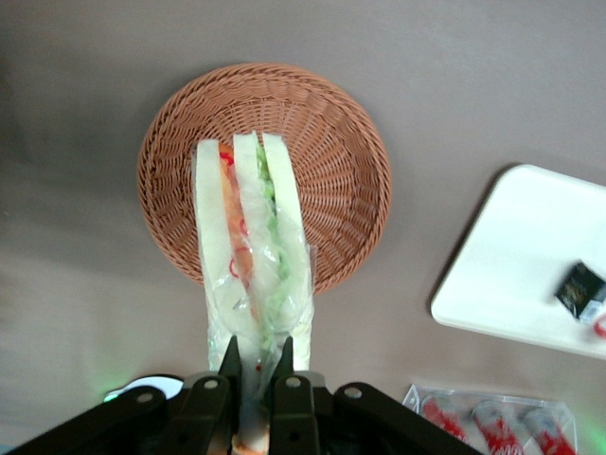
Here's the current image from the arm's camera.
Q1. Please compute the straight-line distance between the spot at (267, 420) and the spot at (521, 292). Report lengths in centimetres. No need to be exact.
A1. 57 centimetres

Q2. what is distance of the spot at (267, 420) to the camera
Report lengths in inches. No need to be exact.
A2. 5 inches

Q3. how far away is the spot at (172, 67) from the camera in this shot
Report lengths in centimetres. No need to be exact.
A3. 41 centimetres

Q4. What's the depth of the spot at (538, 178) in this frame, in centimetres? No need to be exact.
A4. 48 centimetres

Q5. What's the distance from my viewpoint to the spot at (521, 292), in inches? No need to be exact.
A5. 22 inches

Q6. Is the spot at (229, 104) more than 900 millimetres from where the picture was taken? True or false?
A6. false

